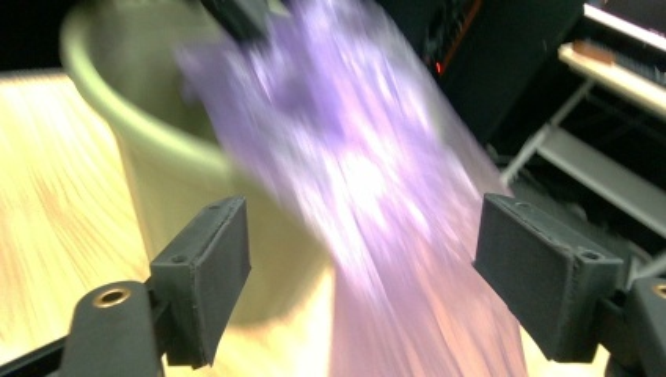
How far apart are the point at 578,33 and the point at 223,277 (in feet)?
5.924

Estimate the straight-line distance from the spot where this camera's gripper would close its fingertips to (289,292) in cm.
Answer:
17.2

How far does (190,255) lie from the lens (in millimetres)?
67

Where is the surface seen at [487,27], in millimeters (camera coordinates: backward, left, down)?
(-1678, -768, -796)

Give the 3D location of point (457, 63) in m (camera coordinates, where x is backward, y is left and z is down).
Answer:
(-1.873, -0.691, -0.687)

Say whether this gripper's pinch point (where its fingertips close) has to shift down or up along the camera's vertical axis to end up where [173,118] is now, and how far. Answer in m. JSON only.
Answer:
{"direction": "up", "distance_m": 0.060}

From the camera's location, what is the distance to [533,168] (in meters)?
1.905

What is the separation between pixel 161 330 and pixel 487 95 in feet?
6.019

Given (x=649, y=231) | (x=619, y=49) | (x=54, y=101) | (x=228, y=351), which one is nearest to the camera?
(x=228, y=351)

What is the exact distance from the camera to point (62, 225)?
0.299 meters

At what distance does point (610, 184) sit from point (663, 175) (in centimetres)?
20.8

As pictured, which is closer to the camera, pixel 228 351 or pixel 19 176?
pixel 228 351

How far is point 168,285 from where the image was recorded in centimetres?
6.5

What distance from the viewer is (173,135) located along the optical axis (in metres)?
0.139

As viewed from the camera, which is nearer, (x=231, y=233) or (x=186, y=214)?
(x=231, y=233)

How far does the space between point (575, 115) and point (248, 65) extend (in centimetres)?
194.0

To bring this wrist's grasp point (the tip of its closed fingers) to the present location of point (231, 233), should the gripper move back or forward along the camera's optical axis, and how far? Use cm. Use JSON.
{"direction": "back", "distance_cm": 2.9}

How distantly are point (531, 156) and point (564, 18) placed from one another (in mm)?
758

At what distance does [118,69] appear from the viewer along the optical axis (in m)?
0.210

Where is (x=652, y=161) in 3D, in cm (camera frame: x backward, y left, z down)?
(-154.9, -146.2, -12.5)

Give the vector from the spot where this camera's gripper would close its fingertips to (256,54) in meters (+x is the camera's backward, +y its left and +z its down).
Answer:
(-0.068, 0.049, -0.078)

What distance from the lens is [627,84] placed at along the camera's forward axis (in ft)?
3.876

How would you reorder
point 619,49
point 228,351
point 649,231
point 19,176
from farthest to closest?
point 649,231
point 619,49
point 19,176
point 228,351

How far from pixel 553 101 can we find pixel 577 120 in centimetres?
17.3

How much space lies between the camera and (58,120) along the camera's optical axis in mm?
383

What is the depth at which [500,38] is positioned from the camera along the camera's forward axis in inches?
62.64

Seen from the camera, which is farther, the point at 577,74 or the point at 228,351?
the point at 577,74
